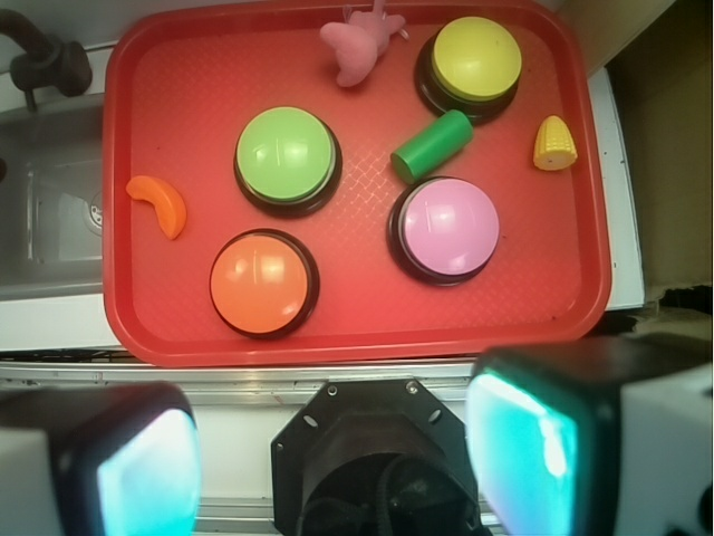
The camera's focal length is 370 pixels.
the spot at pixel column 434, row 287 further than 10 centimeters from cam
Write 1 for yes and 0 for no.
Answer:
1
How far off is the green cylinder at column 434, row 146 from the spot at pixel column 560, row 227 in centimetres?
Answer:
Straight line: 13.0 centimeters.
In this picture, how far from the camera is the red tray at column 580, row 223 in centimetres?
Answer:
About 30.2 centimeters from the camera.
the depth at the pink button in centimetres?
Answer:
Estimated at 27.4 centimeters.
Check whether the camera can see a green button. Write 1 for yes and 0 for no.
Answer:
1
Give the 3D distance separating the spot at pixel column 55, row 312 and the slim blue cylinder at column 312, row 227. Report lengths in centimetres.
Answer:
The camera can't see the slim blue cylinder from here.
